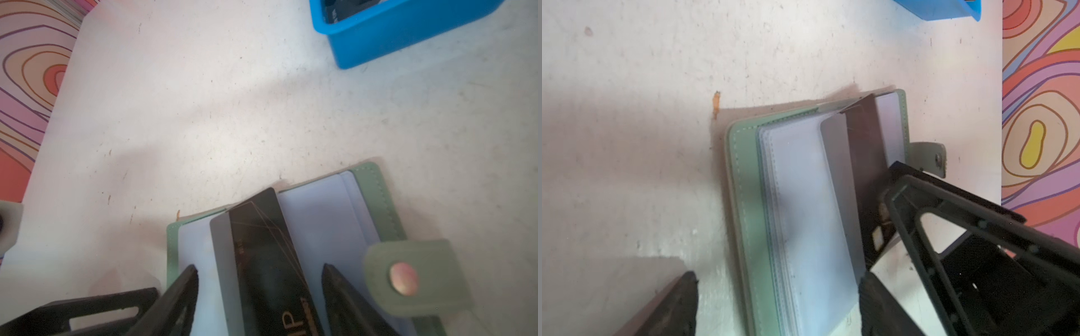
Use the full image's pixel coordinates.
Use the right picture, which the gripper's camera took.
### nearer the camera? the spot at (932, 291) or the dark card at (862, 154)
The spot at (932, 291) is closer.

### Could you check which is nearer to the camera, the spot at (599, 234) or the spot at (952, 289)?
The spot at (599, 234) is nearer.

### Report the point-to-point distance between the dark card at (862, 154) and the spot at (549, 102). Give it in inches.
Close to 5.3 inches.

